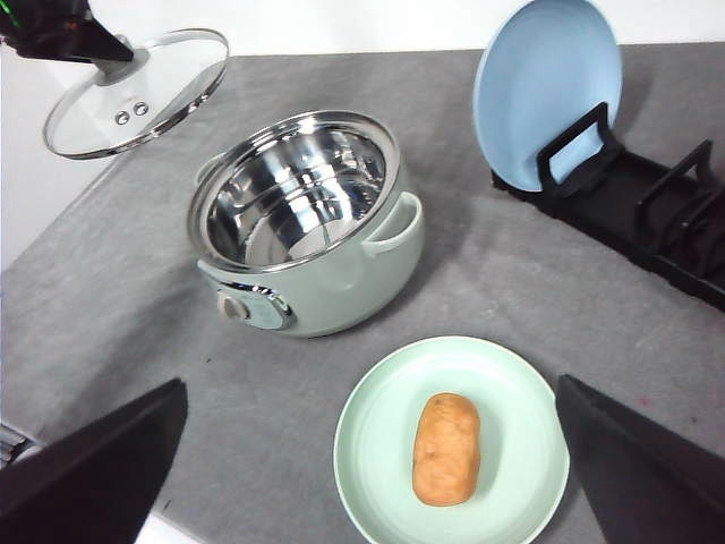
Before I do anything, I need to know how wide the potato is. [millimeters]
The potato: about 52mm.
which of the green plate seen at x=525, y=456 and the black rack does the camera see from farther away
The black rack, I'd say.
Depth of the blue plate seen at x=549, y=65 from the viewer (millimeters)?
Roughly 562mm from the viewpoint.
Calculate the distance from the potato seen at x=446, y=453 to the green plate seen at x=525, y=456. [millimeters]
About 76mm apart.
